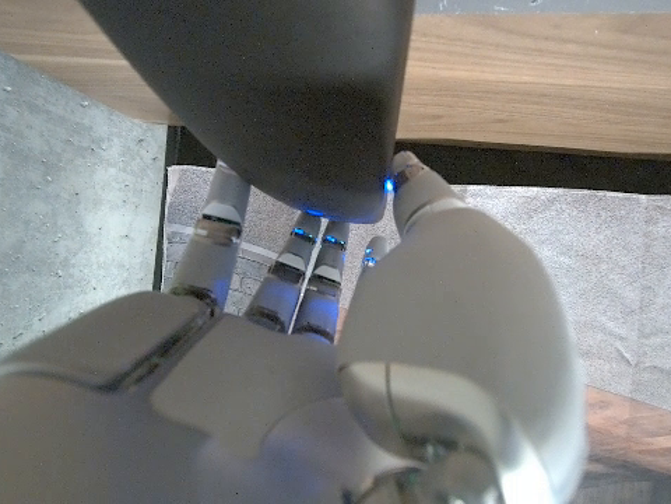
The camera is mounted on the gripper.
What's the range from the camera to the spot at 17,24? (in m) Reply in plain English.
Depth: 0.350 meters.
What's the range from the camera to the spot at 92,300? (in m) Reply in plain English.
Depth: 0.560 meters.
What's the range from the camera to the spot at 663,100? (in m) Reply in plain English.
Depth: 0.268 meters.
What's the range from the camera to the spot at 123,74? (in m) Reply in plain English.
Depth: 0.416 meters.
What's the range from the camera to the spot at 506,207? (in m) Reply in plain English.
Depth: 0.386 meters.
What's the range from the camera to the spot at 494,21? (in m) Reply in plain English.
Depth: 0.224 meters.
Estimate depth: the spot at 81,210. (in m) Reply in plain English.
Looks like 0.527 meters.
